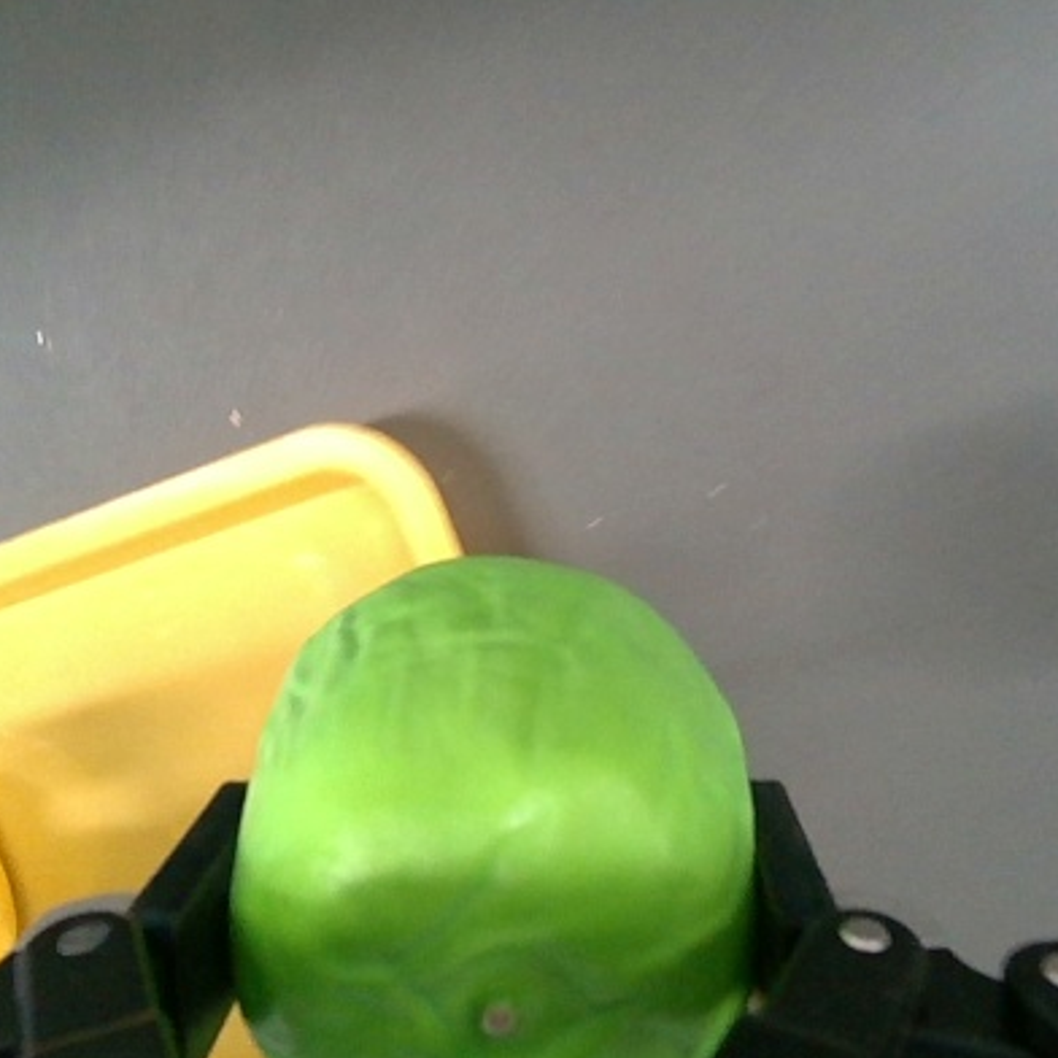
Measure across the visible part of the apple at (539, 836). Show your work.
Real span ≈ 6.3 cm
Edges: (241, 836), (754, 836)
Span in pixels = 754 - 241 = 513 px
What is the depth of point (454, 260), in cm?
34.2
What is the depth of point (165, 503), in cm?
36.1
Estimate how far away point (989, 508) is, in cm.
32.7
